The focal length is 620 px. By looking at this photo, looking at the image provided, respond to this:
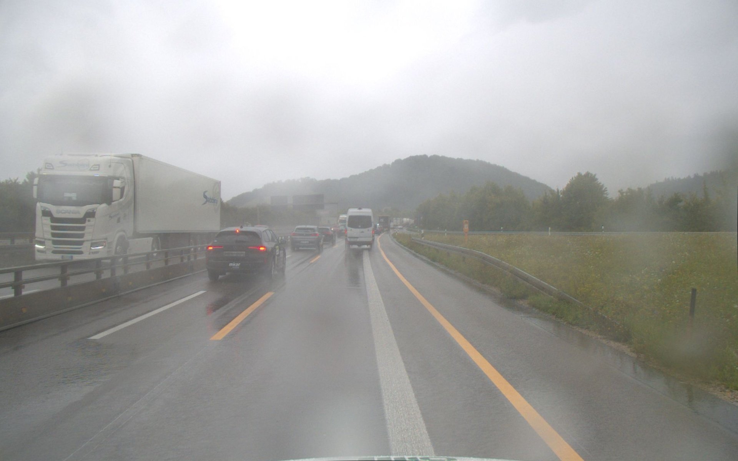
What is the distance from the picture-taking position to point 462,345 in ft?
26.7

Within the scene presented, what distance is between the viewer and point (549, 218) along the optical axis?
7749 centimetres

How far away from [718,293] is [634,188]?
52.1 meters

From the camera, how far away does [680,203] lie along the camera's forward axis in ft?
198

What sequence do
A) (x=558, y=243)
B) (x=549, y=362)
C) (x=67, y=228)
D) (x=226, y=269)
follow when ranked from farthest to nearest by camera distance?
(x=558, y=243), (x=67, y=228), (x=226, y=269), (x=549, y=362)

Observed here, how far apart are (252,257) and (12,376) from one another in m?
7.34

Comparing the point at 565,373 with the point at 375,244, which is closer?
the point at 565,373

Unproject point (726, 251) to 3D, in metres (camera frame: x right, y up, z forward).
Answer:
(13.88, -0.93, 24.52)

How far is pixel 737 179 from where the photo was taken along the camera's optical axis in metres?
54.2

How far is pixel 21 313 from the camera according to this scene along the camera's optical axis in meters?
9.48

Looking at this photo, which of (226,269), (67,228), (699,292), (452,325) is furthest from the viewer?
(67,228)

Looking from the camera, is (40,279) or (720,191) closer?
(40,279)

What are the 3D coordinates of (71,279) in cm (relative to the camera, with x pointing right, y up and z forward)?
(-534, -89, 1092)

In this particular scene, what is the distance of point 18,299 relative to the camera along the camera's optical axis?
931 cm

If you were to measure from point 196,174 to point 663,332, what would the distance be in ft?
89.7

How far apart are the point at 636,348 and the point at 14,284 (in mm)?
8953

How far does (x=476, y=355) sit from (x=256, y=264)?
9.71m

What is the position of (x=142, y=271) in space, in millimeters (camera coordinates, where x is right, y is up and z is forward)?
(-5408, -974, 14392)

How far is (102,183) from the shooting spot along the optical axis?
22.1m

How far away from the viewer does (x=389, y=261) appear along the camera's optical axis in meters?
27.3

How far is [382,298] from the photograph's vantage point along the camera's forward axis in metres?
13.0

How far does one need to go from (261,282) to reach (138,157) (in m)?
11.0
